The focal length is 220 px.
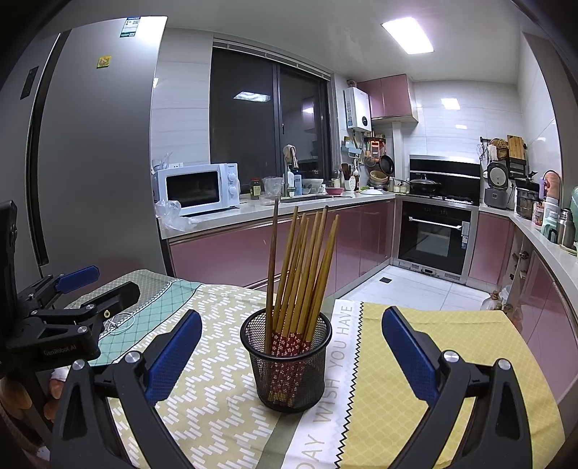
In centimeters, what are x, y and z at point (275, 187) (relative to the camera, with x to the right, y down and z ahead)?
(-11.7, -48.6, 166.7)

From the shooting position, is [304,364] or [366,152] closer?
[304,364]

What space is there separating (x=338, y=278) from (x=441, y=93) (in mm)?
2487

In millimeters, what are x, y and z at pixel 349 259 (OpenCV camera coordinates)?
(469, 73, 1717)

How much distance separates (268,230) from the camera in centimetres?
111.8

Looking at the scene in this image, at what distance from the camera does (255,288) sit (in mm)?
1141

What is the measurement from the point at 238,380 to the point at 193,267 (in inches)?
29.26

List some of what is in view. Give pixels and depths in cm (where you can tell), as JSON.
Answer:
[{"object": "black mesh cup", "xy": [287, 364]}, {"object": "microwave", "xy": [198, 187], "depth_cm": 103.0}, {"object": "oven", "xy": [433, 231], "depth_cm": 186.0}, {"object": "white cable", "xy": [121, 321]}]

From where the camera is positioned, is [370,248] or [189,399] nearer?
[189,399]

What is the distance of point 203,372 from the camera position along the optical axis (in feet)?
0.84

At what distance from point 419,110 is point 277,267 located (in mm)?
2521

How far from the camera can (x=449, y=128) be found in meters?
1.76

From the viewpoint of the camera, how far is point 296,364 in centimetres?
17.3

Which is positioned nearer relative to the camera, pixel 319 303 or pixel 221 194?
pixel 319 303

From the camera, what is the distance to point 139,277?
51.9 cm

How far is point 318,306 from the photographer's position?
22.7cm

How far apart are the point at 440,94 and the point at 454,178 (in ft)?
3.51

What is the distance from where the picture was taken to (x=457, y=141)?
173.6 centimetres
